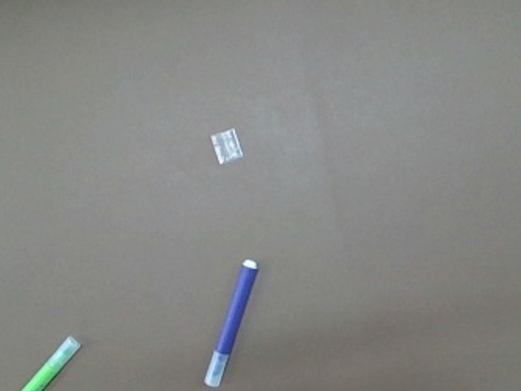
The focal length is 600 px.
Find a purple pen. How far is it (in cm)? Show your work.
Position in the image: (249, 271)
Opposite edges: (211, 385), (252, 260)
Size in pixels = sqrt((252 - 211)**2 + (385 - 260)**2) = 132 px
Actual size ~ 13.4 cm
Depth = focal length * actual size / size in pixels = 600 * 13.4 / 132 = 60.9 cm
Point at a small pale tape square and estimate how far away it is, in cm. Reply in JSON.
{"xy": [224, 141], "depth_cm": 58.8}
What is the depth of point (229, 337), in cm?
60.5
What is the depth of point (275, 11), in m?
0.57
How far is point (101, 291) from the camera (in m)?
0.61
